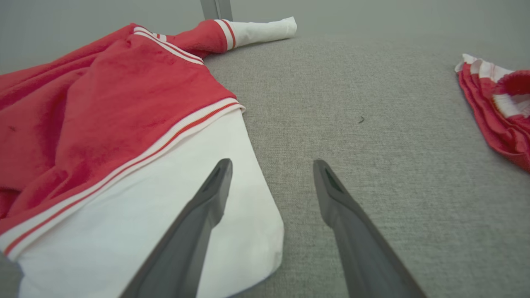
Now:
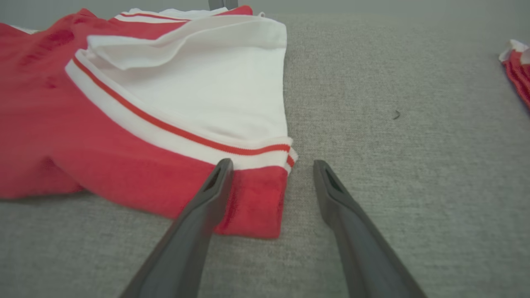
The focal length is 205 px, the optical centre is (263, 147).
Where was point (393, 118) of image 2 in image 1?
[358, 122]
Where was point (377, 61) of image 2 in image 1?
[350, 77]
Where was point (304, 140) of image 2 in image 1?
[288, 140]
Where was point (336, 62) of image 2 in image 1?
[316, 79]
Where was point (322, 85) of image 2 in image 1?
[304, 98]
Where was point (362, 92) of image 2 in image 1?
[336, 102]
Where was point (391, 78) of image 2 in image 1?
[360, 90]
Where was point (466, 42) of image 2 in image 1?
[427, 57]
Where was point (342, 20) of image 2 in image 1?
[323, 43]
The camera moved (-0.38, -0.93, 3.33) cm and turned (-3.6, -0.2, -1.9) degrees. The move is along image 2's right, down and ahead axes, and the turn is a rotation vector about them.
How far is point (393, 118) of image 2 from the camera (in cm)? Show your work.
Match in image 1: (358, 122)
Lens distortion: small
Without the rotation = (358, 122) rotated by (3.6, 0.2, 1.9) degrees = (361, 112)
Parallax in x = 361 − 393 = -32 px
Pixels from centre = 361 − 263 = 98 px
Depth = (focal length × move right − pixels from centre × move ahead) ÷ parallax = (205 × (-0.38) − 98 × 3.33) ÷ (-32) = (-77.9 − 326.34) ÷ (-32) = -404.24 ÷ (-32) = 12.6 cm
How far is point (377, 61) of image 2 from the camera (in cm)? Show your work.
Match in image 1: (350, 77)
Lens distortion: small
Without the rotation = (350, 77) rotated by (3.6, 0.2, 1.9) degrees = (355, 65)
Parallax in x = 355 − 377 = -22 px
Pixels from centre = 355 − 263 = 92 px
Depth = (focal length × move right − pixels from centre × move ahead) ÷ parallax = (205 × (-0.38) − 92 × 3.33) ÷ (-22) = (-77.9 − 306.36) ÷ (-22) = -384.26 ÷ (-22) = 17.5 cm
